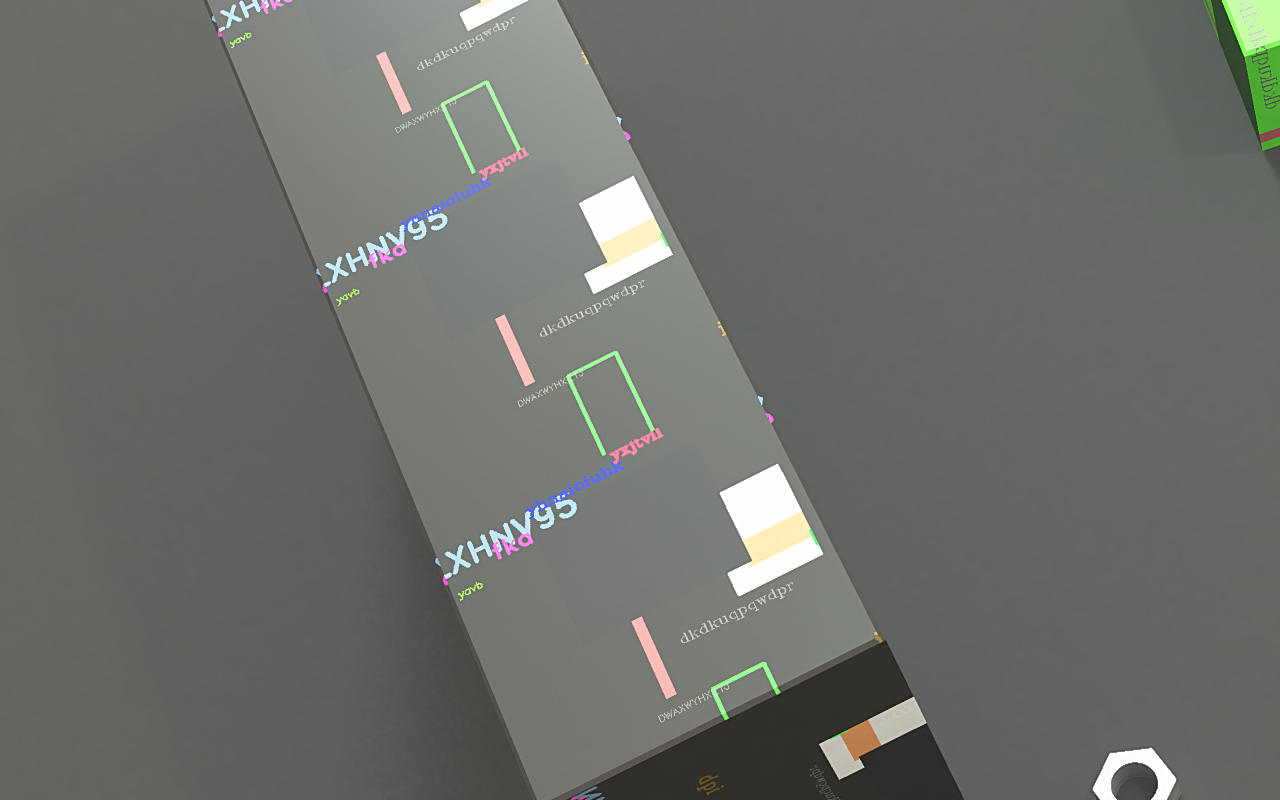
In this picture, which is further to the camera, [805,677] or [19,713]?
[19,713]

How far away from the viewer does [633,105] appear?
825mm

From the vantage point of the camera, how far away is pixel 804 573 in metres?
0.520

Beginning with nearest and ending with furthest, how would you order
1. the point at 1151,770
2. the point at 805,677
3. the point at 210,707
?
the point at 805,677 → the point at 1151,770 → the point at 210,707

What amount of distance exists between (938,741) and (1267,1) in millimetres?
193

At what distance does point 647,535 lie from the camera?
0.532m

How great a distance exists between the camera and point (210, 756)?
0.762 metres

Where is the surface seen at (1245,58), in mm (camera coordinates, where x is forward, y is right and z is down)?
(730, 143, -81)

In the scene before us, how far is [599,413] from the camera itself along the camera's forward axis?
54.7cm

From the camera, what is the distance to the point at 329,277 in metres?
0.579

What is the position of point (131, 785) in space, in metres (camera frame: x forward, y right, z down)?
(0.764, -0.126, 0.095)

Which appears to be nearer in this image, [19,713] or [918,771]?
[918,771]

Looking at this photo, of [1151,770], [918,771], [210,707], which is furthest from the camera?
[210,707]

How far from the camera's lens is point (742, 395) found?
0.541 metres

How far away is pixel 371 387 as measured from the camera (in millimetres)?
563

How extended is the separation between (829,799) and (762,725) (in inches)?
1.46

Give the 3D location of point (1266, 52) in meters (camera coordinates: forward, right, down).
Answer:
(0.730, 0.148, -0.082)

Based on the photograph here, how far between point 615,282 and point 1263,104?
0.813ft

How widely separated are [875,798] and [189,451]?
306mm

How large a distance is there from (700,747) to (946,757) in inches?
7.97

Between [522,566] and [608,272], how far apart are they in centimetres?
6.0

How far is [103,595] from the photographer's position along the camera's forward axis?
0.794 m

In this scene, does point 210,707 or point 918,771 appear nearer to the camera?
point 918,771
